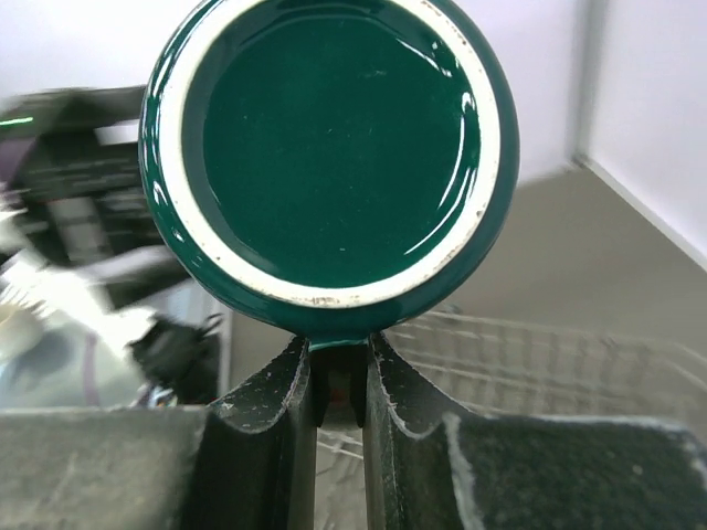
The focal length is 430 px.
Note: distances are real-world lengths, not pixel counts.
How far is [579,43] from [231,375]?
0.780m

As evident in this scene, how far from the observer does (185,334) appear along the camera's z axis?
0.600 meters

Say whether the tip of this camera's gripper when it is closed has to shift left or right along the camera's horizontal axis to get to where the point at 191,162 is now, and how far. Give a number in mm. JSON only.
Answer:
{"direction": "left", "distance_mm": 31}

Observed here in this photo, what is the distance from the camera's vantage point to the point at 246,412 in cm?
7.3

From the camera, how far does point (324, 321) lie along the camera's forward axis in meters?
0.100

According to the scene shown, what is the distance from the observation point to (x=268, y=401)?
8.0cm

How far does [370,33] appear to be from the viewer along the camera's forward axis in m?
0.097

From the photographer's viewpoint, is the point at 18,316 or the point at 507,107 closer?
the point at 507,107

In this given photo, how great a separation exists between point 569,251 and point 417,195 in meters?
0.659

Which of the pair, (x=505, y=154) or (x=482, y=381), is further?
(x=482, y=381)

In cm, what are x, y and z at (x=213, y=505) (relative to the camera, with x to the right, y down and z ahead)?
(-1.2, 2.0, 3.6)

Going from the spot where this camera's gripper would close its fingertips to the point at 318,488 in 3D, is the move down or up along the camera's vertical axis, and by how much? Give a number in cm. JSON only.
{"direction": "down", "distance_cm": 24.7}

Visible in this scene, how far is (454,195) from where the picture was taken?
0.317ft

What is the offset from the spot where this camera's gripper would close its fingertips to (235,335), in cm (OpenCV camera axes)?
(-19.6, 9.3, 58.7)

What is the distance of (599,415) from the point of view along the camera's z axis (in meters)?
0.494

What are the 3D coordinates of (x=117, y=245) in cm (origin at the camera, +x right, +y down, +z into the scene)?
(-15.8, -1.5, 28.8)

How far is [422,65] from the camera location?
3.86 inches

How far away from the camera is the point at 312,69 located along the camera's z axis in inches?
3.85

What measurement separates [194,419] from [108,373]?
0.838 metres

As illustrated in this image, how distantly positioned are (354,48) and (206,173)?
0.044 m

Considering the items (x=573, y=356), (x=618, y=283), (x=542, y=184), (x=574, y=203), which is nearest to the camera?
(x=573, y=356)

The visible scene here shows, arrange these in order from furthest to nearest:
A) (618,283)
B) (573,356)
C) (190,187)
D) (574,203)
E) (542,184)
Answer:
(542,184) → (574,203) → (618,283) → (573,356) → (190,187)

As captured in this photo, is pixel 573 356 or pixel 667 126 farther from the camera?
pixel 667 126

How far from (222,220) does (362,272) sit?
3.3 centimetres

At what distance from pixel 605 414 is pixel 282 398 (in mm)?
530

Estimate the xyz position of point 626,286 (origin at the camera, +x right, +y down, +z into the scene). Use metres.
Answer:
(0.384, 0.025, 0.602)

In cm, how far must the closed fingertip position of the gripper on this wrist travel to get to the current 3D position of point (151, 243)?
20.2
